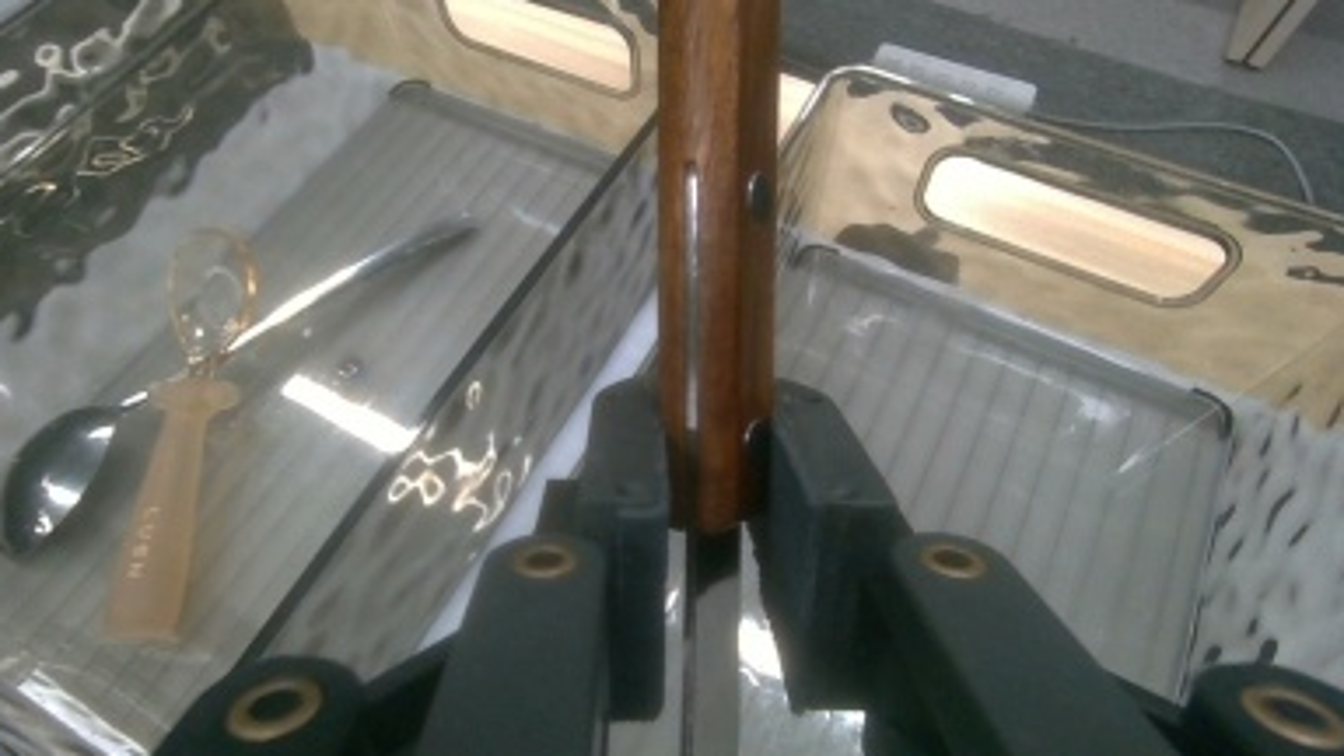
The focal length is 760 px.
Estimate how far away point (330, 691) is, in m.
0.06
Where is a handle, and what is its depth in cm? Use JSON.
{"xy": [148, 589], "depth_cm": 20.6}
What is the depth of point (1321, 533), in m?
0.17
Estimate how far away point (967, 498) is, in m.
0.23
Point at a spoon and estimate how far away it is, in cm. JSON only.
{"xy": [61, 456], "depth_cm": 23.7}
